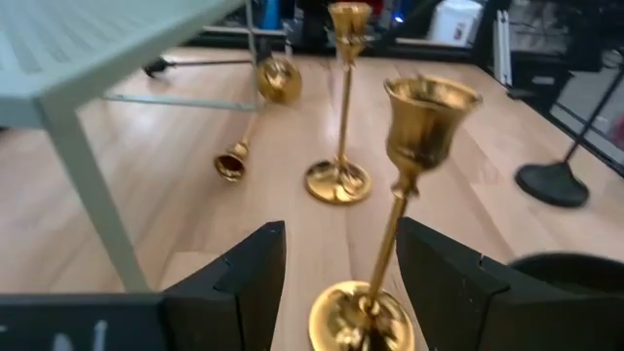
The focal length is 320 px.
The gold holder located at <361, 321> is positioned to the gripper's right.
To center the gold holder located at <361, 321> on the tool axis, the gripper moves 20 millimetres right and 104 millimetres down.
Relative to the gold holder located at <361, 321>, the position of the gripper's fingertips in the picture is higher.
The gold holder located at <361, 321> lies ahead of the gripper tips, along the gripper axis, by 67 millimetres.
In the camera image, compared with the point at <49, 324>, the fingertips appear higher.
